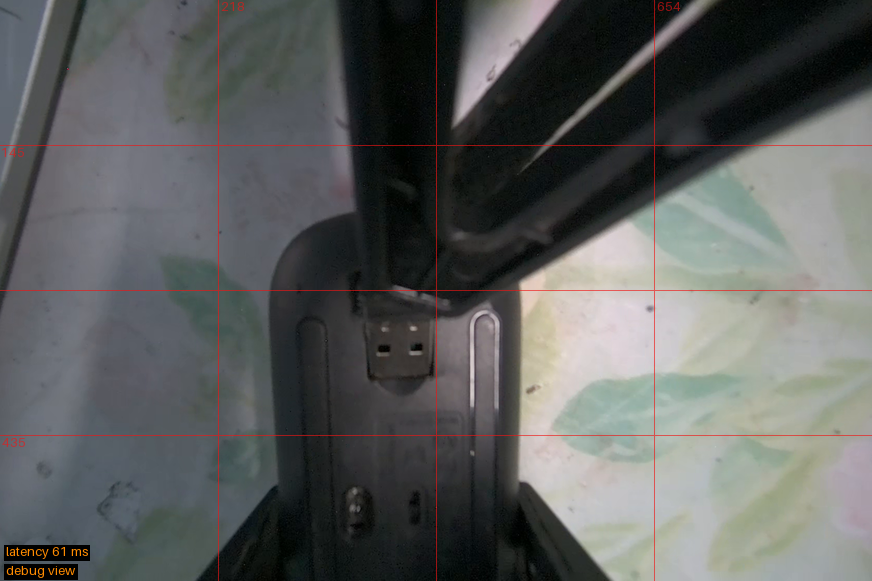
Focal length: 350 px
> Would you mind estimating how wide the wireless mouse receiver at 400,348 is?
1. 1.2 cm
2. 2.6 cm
1. 1.2 cm
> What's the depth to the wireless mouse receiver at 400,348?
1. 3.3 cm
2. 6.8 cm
2. 6.8 cm
